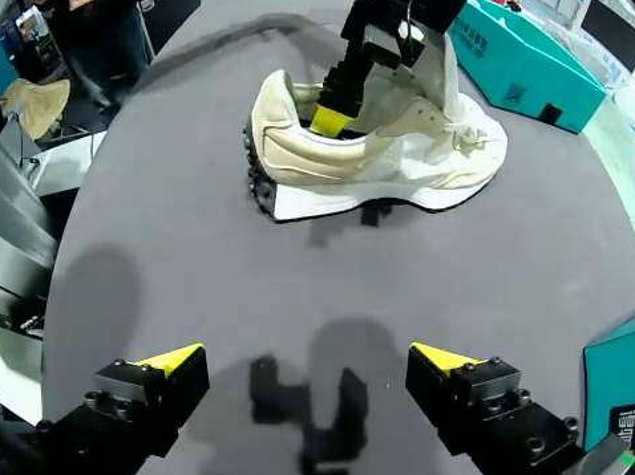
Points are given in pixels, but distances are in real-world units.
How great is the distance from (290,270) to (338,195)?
7.7cm

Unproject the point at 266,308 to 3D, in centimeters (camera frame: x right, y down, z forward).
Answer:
(-4.1, 5.7, 21.9)

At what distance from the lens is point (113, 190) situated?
26.8 centimetres

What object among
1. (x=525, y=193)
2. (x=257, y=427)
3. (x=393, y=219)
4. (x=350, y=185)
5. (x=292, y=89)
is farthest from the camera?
(x=525, y=193)

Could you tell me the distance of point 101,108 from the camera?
850mm

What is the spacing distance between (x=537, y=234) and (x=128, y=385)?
1.264 feet

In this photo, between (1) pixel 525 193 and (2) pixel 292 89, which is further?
(1) pixel 525 193

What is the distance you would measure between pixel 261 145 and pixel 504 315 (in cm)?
26.5

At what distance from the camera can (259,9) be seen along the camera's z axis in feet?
1.771

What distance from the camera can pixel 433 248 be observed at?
0.822 ft

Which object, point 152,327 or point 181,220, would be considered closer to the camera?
point 152,327

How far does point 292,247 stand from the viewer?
0.245m

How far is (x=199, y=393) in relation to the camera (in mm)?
95

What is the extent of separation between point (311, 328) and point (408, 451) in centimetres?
13.5

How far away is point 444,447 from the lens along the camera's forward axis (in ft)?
0.549

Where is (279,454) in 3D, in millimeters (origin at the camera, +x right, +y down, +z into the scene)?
(-27, 164, 165)

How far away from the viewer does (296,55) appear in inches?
15.94

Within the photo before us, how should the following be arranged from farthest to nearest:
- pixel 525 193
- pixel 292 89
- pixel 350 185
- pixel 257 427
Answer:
1. pixel 525 193
2. pixel 350 185
3. pixel 292 89
4. pixel 257 427

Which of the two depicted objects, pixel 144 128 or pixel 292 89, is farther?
pixel 144 128

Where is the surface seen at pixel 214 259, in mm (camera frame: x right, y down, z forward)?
(-91, 19, 236)

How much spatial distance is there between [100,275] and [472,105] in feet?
1.349

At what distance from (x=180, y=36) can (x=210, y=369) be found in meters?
0.677

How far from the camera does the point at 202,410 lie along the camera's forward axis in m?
0.177
